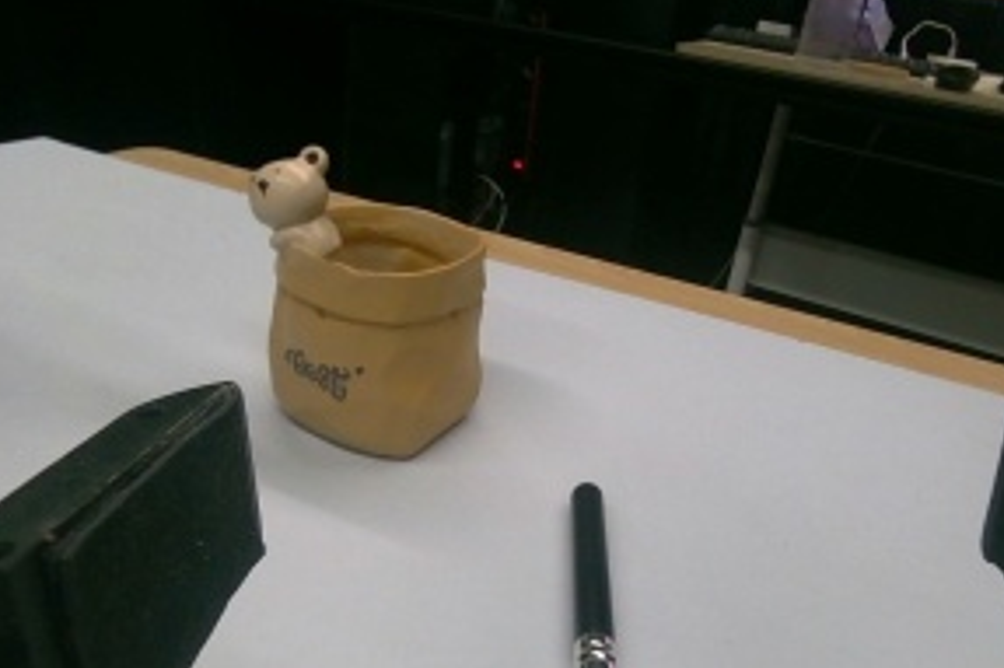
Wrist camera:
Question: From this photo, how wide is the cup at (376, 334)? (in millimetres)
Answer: approx. 75 millimetres

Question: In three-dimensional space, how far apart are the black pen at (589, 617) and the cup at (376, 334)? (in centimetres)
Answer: approx. 12.0 centimetres

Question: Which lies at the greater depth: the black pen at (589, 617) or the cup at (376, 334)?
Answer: the cup

